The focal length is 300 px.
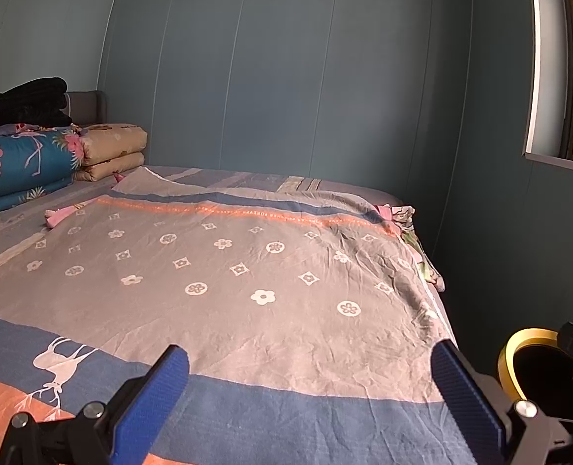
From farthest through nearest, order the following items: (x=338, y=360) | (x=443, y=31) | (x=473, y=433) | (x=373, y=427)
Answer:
(x=443, y=31)
(x=338, y=360)
(x=373, y=427)
(x=473, y=433)

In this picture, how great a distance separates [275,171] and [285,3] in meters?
1.155

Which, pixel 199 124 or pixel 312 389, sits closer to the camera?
pixel 312 389

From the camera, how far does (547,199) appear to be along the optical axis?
0.662 meters

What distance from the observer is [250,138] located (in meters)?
1.873

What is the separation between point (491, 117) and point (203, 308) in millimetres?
1427

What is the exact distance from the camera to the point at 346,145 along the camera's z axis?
5.745 ft

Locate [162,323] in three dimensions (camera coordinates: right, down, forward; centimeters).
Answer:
(-20.7, 14.5, 45.6)

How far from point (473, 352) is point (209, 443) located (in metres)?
1.092

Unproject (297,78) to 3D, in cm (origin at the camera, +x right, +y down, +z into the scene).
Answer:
(5.2, -94.6, 169.2)

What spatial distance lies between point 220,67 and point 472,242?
1817 millimetres

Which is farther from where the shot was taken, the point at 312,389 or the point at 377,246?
the point at 377,246

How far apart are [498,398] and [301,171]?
1855 mm

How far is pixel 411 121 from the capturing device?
160.7 centimetres

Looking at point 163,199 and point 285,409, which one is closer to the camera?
point 285,409

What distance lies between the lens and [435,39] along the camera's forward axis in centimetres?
140.2

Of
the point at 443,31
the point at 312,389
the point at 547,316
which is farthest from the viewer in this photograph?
the point at 443,31

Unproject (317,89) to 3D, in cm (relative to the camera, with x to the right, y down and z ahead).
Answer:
(17.1, -87.2, 168.5)

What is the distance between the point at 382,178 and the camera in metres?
1.756

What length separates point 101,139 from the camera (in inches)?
59.58

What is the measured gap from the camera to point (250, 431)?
276 mm

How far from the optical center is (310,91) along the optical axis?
1.700 m

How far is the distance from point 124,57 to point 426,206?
251.6 cm
